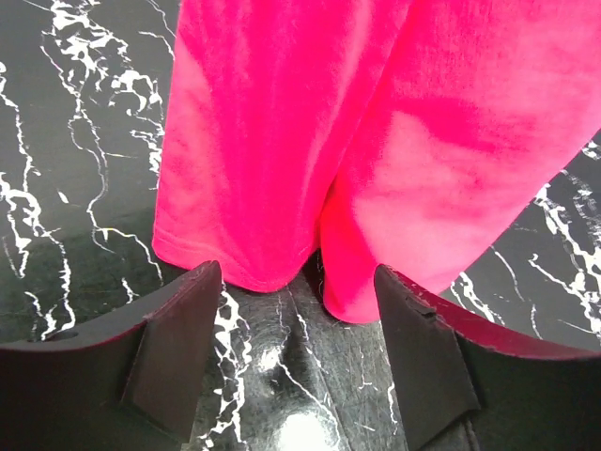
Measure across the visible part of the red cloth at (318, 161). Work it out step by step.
Real span: about 20.2 cm
Edges: (162, 161), (568, 161)
Span in pixels = 568 - 162 = 406 px
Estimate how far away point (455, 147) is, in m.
0.16
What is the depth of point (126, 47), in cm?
31.7
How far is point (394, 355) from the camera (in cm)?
12.4
